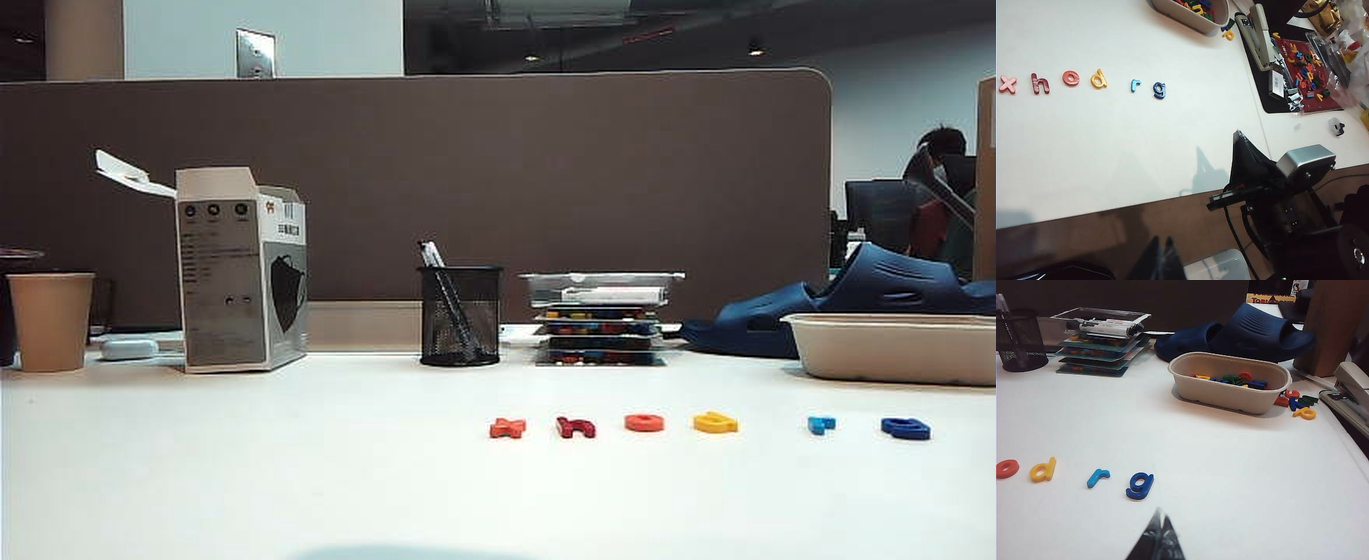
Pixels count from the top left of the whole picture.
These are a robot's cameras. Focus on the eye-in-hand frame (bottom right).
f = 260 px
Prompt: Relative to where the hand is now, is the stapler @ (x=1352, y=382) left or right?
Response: Right

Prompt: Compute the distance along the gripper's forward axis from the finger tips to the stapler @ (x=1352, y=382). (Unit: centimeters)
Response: About 30.1 centimeters

